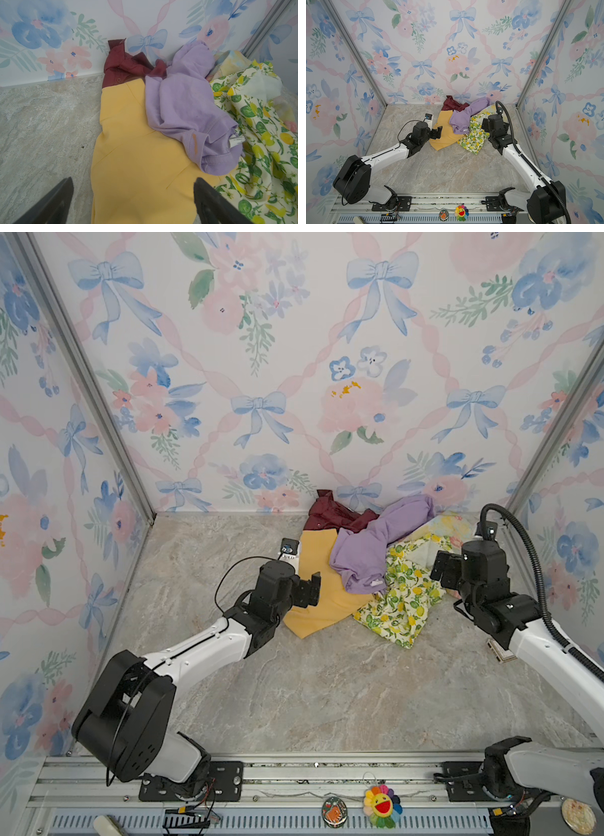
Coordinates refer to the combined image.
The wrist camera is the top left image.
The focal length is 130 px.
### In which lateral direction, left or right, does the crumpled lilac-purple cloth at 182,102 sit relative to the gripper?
right

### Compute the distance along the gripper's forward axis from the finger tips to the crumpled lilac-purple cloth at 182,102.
17.8 cm

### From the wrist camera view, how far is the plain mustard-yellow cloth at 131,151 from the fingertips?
13.4 cm

